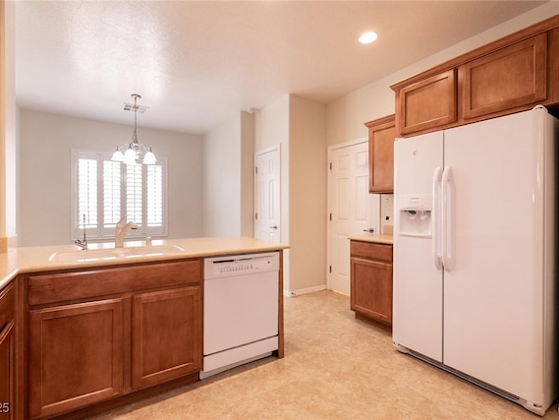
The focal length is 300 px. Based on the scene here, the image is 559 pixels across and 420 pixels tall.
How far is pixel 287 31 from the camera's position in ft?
8.93

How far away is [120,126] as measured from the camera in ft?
18.3

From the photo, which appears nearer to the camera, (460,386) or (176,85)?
(460,386)

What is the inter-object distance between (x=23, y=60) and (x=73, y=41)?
0.87 meters

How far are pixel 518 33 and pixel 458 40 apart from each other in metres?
1.11

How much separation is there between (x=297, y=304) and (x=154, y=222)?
363 centimetres

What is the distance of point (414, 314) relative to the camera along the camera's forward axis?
7.93 feet

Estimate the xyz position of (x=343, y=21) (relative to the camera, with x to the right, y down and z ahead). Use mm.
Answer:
(546, -1625, 2578)

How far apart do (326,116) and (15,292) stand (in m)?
4.15

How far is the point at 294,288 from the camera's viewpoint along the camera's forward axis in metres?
4.19

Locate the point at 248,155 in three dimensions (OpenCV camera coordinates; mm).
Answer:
(-540, -918, 5022)

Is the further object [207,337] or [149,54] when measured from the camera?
[149,54]

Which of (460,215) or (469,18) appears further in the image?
(469,18)

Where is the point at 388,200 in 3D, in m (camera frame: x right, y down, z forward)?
(1.32, -0.12, 3.67)

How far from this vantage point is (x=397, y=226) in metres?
2.54

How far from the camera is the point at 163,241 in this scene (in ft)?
8.49

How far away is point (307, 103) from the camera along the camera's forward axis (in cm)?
437

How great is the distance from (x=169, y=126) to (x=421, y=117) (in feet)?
15.7

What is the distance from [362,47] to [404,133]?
3.52ft

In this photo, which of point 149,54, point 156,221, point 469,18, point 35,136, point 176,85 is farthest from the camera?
point 156,221

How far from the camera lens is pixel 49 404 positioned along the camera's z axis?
1530 mm

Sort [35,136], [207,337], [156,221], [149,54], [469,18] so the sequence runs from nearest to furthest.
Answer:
[207,337]
[469,18]
[149,54]
[35,136]
[156,221]

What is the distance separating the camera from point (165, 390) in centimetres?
194
